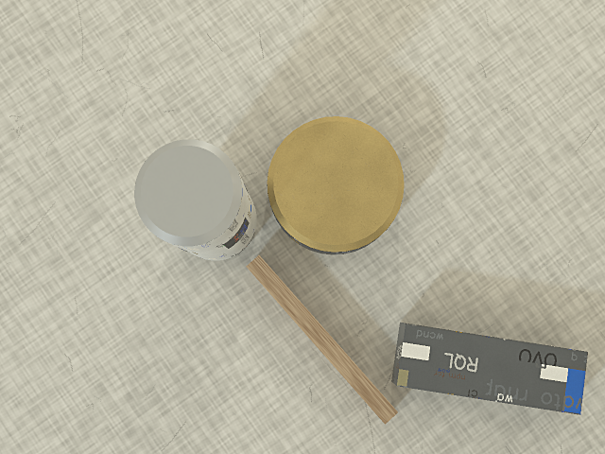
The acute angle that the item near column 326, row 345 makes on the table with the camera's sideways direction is 48°.
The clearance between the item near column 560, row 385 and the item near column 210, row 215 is 11 cm.
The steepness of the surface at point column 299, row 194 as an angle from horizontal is 0°.
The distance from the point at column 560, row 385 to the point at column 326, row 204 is 18 cm.
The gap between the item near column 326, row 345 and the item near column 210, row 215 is 1 cm.
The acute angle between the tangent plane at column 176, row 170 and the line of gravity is 90°.
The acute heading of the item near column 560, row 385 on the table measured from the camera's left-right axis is 9°.
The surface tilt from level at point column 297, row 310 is 0°.
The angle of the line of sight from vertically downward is 6°.
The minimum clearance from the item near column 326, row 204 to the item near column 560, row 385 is 5 cm.
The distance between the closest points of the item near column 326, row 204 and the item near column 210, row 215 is 1 cm.
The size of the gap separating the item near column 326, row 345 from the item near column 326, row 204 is 2 cm.
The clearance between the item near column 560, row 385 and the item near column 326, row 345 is 1 cm.
